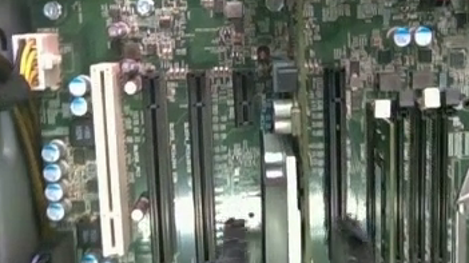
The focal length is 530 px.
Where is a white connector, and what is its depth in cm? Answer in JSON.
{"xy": [39, 67], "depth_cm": 21.6}
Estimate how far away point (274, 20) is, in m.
0.239
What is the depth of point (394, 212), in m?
0.247
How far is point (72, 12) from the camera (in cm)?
23.6
